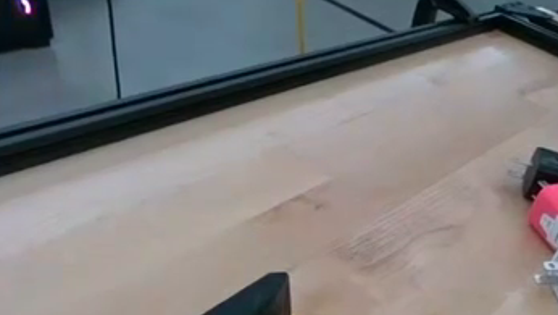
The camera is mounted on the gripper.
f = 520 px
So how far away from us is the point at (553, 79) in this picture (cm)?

54.2 cm

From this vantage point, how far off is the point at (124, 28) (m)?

2.509 m

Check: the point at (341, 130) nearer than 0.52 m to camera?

yes

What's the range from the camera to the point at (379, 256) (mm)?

302 mm

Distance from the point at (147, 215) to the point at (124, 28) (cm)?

234.4 cm

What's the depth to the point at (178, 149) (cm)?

37.6 cm

